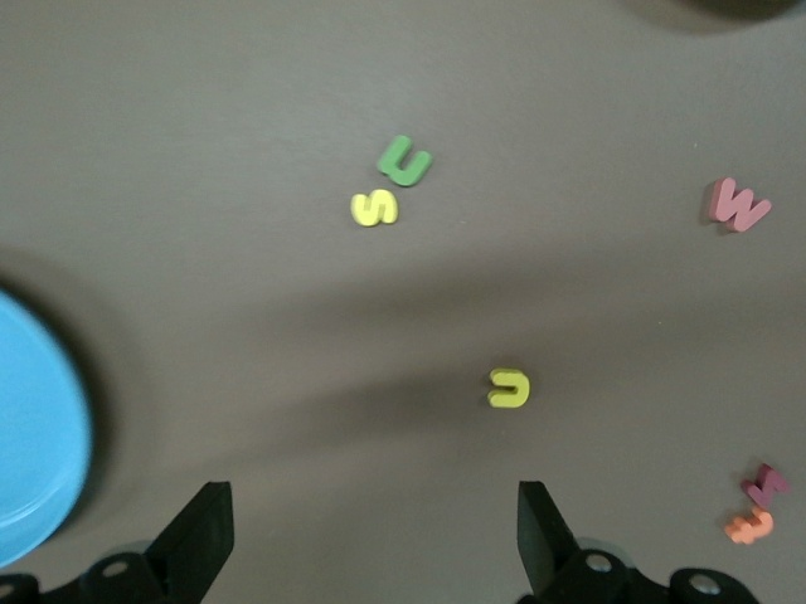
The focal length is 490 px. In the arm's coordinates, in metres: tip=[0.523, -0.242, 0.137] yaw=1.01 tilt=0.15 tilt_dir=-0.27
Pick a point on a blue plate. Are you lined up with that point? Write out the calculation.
Blue plate: at (45, 428)
Where the gripper would land: (380, 355)
Offset right in the picture ≈ -0.205 m
Offset up in the picture ≈ -0.035 m
Picture right, in the arm's axes = (cos(yaw), sin(yaw)) = (cos(1.01), sin(1.01)) = (0.532, 0.847)
Picture up, in the arm's axes = (-sin(yaw), cos(yaw)) = (-0.847, 0.532)
Move = offset right * picture right + offset up * picture up = -0.205 * (0.532, 0.847) + (-0.035) * (-0.847, 0.532) = (-0.079, -0.192) m
Goal = tip + move = (0.523, -0.242) + (-0.079, -0.192) = (0.444, -0.434) m
Distance to move = sqrt((-0.079)^2 + (-0.192)^2) = 0.208 m
Lined up (within 0.02 m)? 0.208 >= 0.02, so no
